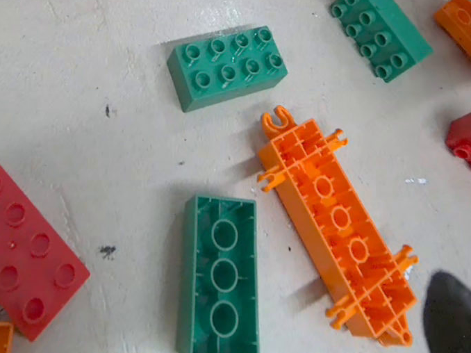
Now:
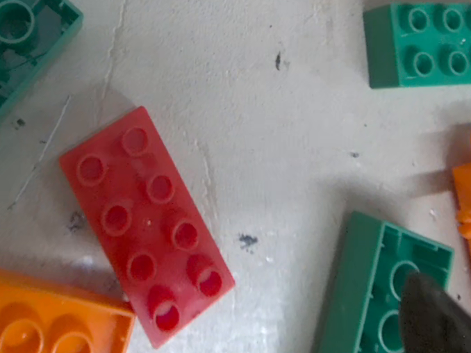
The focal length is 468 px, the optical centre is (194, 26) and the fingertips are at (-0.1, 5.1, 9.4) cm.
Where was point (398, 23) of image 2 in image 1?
[182, 58]
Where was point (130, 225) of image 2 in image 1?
out of view
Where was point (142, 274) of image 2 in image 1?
[10, 282]
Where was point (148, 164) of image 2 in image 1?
[3, 198]
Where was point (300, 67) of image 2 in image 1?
[125, 111]
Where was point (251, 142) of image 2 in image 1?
[96, 174]
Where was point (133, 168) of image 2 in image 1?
out of view
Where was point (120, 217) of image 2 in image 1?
out of view
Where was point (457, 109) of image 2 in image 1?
[253, 110]
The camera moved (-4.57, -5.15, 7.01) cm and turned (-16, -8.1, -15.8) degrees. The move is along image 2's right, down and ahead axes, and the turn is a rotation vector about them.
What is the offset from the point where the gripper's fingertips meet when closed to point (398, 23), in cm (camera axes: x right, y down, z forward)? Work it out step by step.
Match in image 1: (182, 58)
Lens distortion: small
Corrected for the turn = (182, 58) rotated by (16, 8.1, 15.8) degrees = (258, -68)
Parallax in x = 258 - 398 = -140 px
Pixels from centre = 258 - 194 = 64 px
Depth = (focal length * move right - pixels from centre * move ahead) / parallax = (468 * (-4.57) - 64 * 7.01) / (-140) = (-2138.76 - 448.64) / (-140) = -2587.4 / (-140) = 18.5 cm
Right of the camera = (x - centre x) * depth / focal length = (398 - 194) * 18.5 / 468 = 8.1 cm
Down from the camera = (y - centre y) * depth / focal length = (23 - 26) * 18.5 / 468 = -0.1 cm
Offset = (right, down, depth) - fingertips = (8.1, -0.1, 18.5) - (-0.1, 5.1, 9.4) = (8.2, -5.2, 9.1) cm
Between the fingers? no
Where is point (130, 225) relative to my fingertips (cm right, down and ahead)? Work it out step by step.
Match in image 1: out of view, so can't triangulate
Estimated depth ~ 14.6 cm
Right of the camera ~ -2.0 cm
Down from the camera ~ 5.8 cm
Offset = (right, down, depth) - fingertips = (-2.0, 5.8, 14.6) - (-0.1, 5.1, 9.4) = (-1.9, 0.7, 5.2) cm
Between the fingers? no
